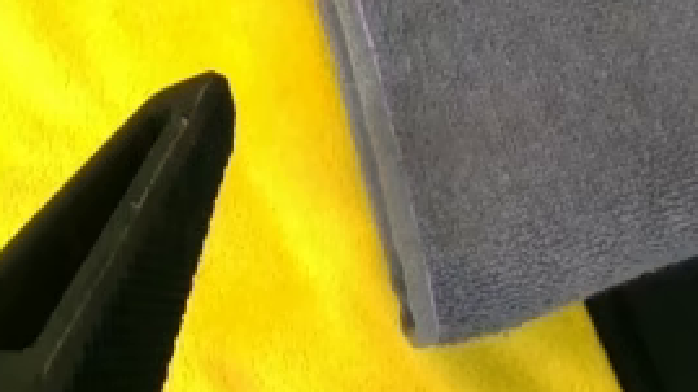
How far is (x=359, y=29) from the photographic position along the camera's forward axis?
18.8cm

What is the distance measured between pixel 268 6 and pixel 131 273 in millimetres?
127

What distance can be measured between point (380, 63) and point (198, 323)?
0.255 feet

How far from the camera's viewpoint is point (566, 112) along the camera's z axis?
19.2 centimetres

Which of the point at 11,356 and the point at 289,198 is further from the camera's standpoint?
the point at 289,198

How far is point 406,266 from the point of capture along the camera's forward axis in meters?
0.19

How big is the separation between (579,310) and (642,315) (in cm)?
1.8

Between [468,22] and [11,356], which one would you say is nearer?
[11,356]

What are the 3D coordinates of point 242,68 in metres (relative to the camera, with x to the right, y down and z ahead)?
(-0.025, -0.031, 0.209)

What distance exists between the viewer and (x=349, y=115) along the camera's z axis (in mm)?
196

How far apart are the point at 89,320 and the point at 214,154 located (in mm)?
39

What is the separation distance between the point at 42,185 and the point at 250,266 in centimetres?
5.2

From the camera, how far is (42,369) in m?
0.08

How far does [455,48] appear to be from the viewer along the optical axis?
190 mm

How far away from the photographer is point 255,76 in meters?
0.21

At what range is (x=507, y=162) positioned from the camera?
19.0 cm

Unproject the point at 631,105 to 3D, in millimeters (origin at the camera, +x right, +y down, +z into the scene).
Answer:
(68, -22, 194)

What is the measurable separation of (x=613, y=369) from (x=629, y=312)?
16 mm

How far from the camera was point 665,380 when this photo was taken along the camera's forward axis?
21.3 centimetres

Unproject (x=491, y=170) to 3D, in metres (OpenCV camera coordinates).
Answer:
(0.033, -0.006, 0.190)
